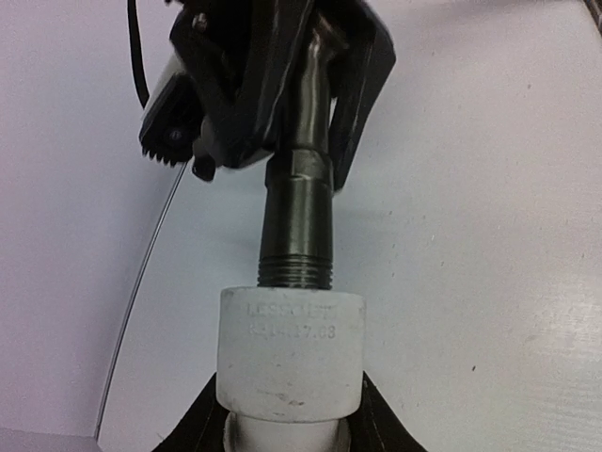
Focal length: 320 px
Could you check which is nearer to the camera, point (54, 158) or point (212, 362)?
Point (212, 362).
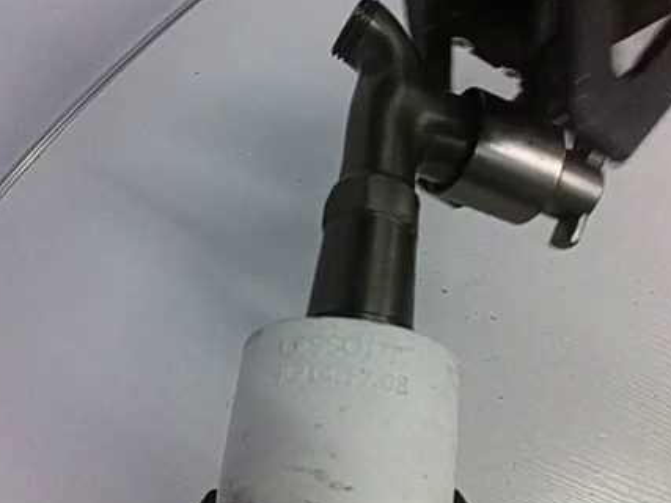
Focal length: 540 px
Could you check which is nearer to the camera, point (296, 112) or point (374, 184)?
Point (374, 184).
